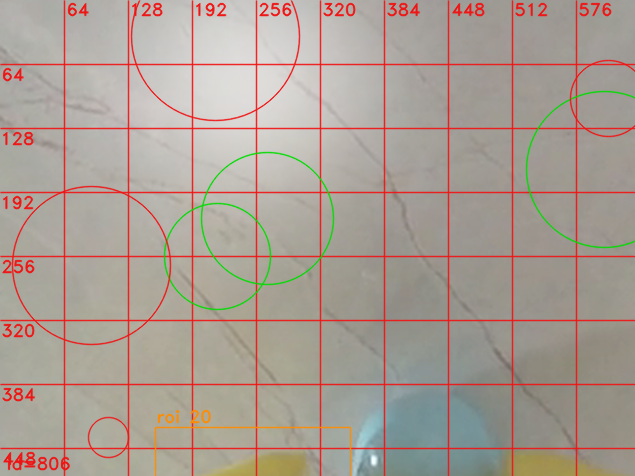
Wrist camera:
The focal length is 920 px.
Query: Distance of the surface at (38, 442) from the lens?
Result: The depth is 110 millimetres.
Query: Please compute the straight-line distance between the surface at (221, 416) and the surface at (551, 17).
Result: 57 millimetres
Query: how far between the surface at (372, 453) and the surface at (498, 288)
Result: roughly 23 millimetres
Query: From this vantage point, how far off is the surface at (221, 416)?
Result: It's roughly 106 millimetres from the lens.
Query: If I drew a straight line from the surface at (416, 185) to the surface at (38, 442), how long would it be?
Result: It's about 54 millimetres.
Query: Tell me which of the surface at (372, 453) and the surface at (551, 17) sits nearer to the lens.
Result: I'd say the surface at (551, 17).
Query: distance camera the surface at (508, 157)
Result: 87 millimetres or so.
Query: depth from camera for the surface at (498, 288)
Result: Roughly 94 millimetres.
